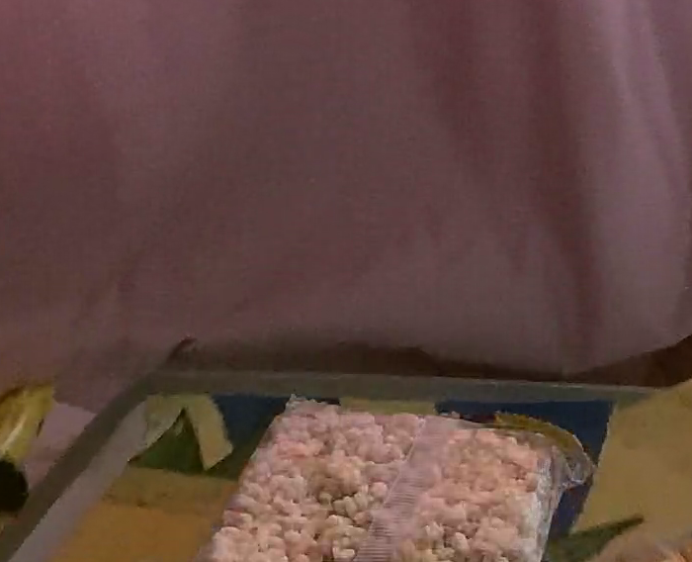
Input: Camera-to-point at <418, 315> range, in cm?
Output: 48.8
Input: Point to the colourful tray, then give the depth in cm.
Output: <654, 455>, 35.7 cm
